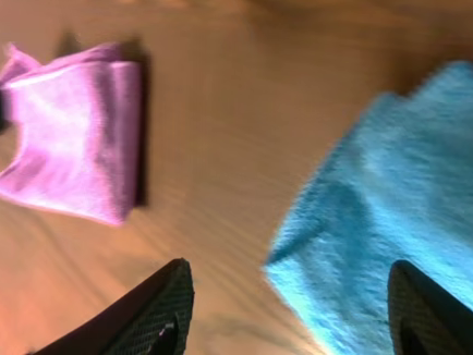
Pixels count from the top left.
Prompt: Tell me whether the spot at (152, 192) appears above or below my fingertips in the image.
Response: above

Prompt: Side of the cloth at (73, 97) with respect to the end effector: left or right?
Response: left

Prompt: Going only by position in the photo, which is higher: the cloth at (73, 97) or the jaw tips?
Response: the cloth at (73, 97)

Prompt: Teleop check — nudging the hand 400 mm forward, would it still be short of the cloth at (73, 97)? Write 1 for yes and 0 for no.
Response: 0

